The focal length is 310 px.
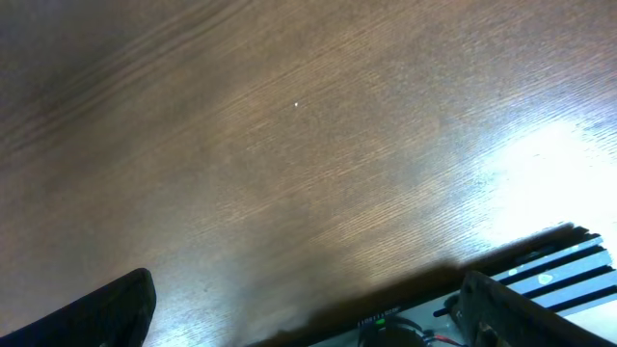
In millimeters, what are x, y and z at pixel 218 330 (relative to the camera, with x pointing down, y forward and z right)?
(179, 352, -99)

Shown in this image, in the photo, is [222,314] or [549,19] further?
[222,314]

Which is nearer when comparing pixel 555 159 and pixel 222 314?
pixel 555 159

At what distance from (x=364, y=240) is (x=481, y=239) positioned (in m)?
0.108

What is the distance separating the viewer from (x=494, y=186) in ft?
0.928

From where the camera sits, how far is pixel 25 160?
354 mm

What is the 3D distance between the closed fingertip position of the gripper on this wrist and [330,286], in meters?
0.244

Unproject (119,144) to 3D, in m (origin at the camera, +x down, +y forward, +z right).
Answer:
(-0.030, 0.332, -0.200)

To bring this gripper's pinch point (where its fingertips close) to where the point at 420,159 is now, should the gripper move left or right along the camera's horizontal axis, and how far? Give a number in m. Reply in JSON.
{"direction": "right", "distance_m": 0.107}

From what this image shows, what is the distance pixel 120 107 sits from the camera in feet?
1.068

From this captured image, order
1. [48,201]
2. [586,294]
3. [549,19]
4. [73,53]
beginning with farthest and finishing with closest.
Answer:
[48,201], [73,53], [586,294], [549,19]

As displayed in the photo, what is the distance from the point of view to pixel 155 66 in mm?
312

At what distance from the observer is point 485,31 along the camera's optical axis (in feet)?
0.864

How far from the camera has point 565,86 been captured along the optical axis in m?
0.261

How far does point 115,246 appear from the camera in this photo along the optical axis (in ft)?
1.162

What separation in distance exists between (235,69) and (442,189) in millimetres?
226

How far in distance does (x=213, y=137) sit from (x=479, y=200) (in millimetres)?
262

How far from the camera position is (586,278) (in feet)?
0.907

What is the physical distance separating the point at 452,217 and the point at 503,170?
61 millimetres

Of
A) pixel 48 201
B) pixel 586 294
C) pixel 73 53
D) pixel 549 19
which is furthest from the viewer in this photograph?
pixel 48 201

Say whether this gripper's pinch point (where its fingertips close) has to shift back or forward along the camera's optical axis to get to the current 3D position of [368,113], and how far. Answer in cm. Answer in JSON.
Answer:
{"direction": "forward", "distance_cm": 19.4}

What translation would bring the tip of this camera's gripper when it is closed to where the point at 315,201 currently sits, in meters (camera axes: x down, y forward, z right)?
(-0.006, 0.216, 0.010)

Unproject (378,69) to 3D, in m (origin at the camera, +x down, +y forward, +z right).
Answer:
(-0.092, 0.281, 0.065)

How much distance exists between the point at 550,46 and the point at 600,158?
10.5 centimetres

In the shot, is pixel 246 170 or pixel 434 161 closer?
pixel 434 161

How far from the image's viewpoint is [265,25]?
11.42 inches

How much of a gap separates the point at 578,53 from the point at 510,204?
0.447 feet
